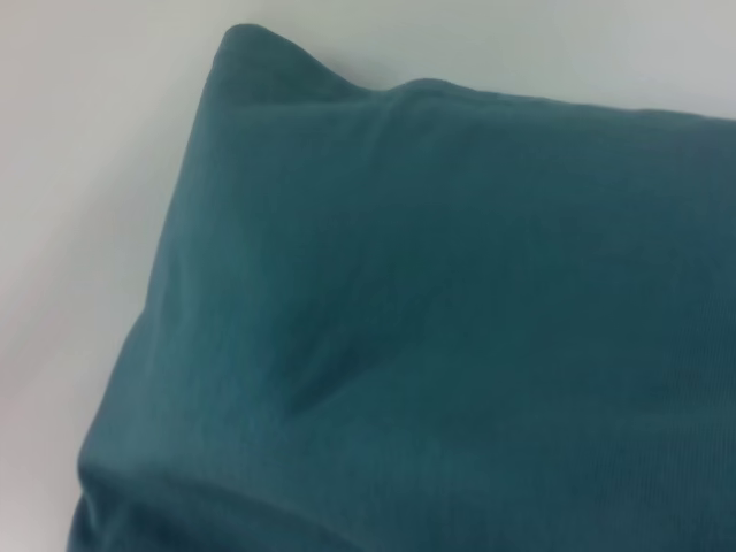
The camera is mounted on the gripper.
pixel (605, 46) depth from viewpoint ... 11.1 inches
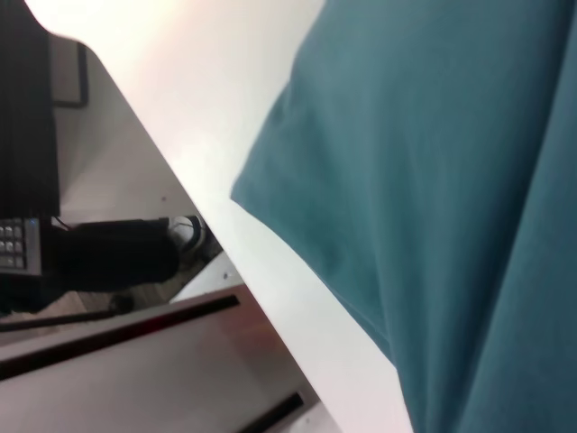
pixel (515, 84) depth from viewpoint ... 7.4 inches
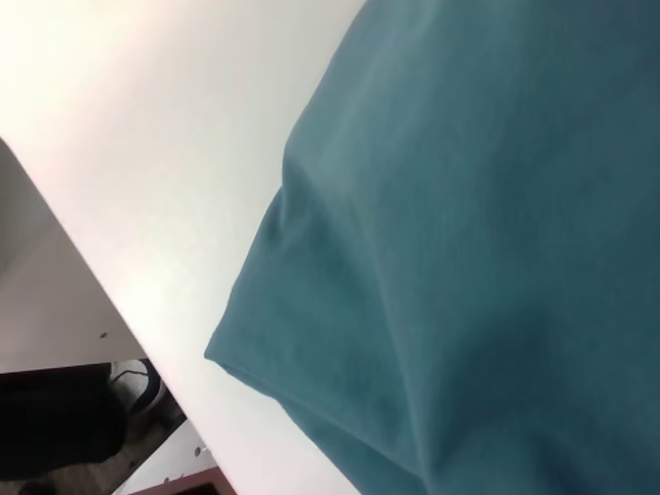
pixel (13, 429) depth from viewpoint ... 38.5 inches
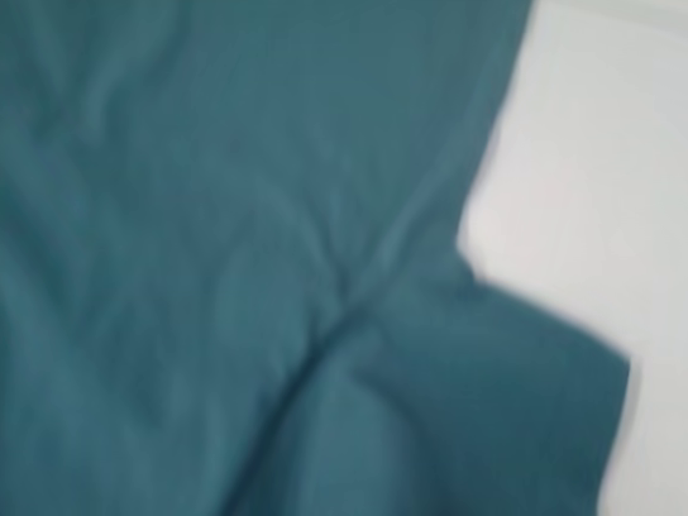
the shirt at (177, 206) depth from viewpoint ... 11.7 inches
